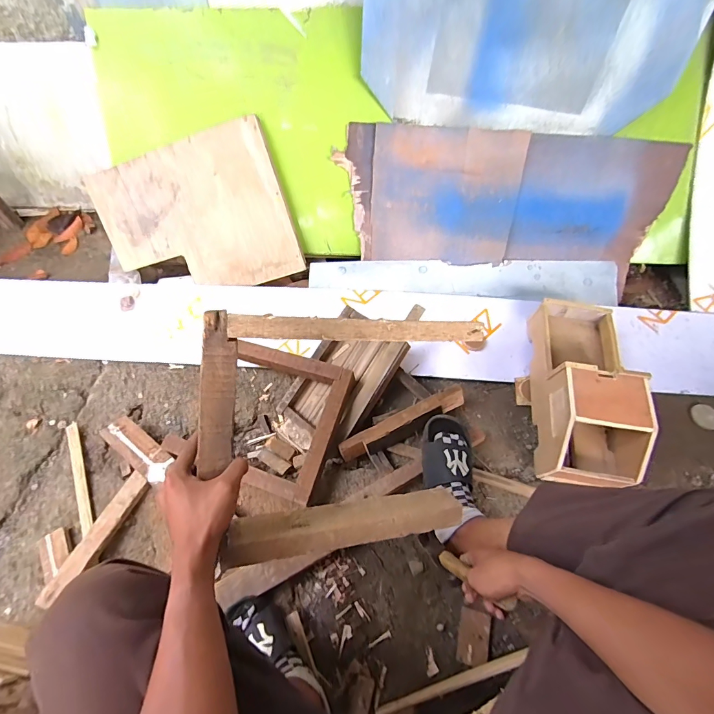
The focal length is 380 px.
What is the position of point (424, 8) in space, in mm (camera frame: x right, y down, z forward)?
(144, -744, 792)

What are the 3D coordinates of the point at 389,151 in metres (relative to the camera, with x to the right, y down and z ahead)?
(0.082, -0.527, 0.956)

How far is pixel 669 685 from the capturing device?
0.315 metres

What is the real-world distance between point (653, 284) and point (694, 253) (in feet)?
0.377

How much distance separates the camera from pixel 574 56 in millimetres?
828

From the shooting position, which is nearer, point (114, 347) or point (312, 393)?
point (312, 393)

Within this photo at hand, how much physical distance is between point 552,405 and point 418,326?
472 mm

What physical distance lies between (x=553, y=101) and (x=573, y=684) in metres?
1.085

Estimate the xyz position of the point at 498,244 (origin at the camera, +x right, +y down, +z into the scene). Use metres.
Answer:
(0.378, -0.300, 1.001)

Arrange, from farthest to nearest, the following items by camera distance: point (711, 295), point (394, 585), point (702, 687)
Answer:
point (711, 295)
point (394, 585)
point (702, 687)

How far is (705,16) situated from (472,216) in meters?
0.576

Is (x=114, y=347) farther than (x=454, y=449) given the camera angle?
Yes

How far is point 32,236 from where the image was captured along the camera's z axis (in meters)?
1.275

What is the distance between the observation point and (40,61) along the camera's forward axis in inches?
42.47

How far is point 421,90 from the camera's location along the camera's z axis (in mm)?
896

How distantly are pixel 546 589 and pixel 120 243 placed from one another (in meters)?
1.233

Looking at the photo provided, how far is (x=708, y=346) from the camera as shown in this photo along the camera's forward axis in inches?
37.68

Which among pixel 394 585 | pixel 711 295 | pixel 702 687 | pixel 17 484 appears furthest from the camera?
pixel 711 295

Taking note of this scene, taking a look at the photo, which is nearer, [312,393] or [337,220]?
[312,393]

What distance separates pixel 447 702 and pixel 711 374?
94.1 cm

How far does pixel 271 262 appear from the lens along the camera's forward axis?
3.482 ft

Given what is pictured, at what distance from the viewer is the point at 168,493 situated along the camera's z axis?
0.420m

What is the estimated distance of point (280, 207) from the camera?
3.296ft
